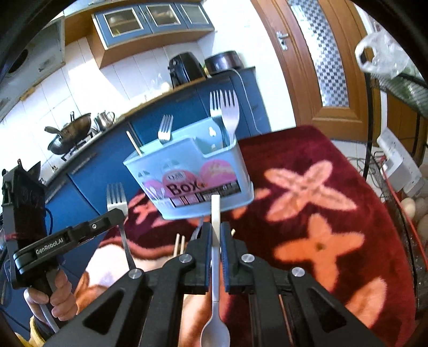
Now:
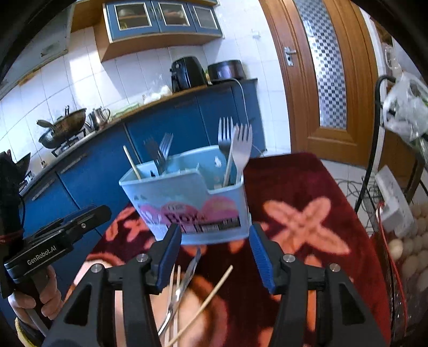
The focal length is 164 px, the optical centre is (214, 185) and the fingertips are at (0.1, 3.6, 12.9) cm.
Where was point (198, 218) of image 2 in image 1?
[198, 186]
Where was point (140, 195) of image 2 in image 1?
[143, 171]
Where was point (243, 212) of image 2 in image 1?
[242, 177]
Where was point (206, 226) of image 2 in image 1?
[207, 194]
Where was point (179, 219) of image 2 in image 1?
[180, 189]
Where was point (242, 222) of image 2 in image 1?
[242, 187]
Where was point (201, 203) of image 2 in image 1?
[198, 168]
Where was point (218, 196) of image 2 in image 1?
[213, 160]
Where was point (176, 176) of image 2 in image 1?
[172, 144]
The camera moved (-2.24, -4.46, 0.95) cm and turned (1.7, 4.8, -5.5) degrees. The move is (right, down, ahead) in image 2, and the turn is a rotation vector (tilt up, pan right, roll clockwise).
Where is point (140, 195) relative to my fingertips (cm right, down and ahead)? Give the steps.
Match in image 1: (143, 171)
Lens distortion: too large to triangulate
Depth ≈ 23.3 cm
Right of the camera ≈ -11.3 cm
Down from the camera ≈ 1.6 cm
Offset = (right, down, depth) - fingertips = (-11.3, 1.6, 23.3) - (0.1, 3.6, 12.9) = (-11.4, -2.0, 10.4) cm
Between the fingers? no
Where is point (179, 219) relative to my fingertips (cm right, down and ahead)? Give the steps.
Match in image 1: (180, 189)
Lens distortion: small
With the camera's turn undone = (180, 189) rotated by (-1.7, -4.8, 5.5) degrees = (165, 190)
Shift in y = 190 - 219 = -29 px
Pixels from centre = 190 - 185 = 5 px
Depth = (focal length * move down - pixels from centre * move ahead) / shift = (164 * (-4.46) - 5 * 0.95) / (-29) = (-731.44 - 4.75) / (-29) = -736.19 / (-29) = 25.4 cm
Right of the camera ≈ -5.6 cm
Down from the camera ≈ 5.4 cm
Offset = (right, down, depth) - fingertips = (-5.6, 5.4, 25.4) - (0.1, 3.6, 12.9) = (-5.7, 1.8, 12.5) cm
Between the fingers? no
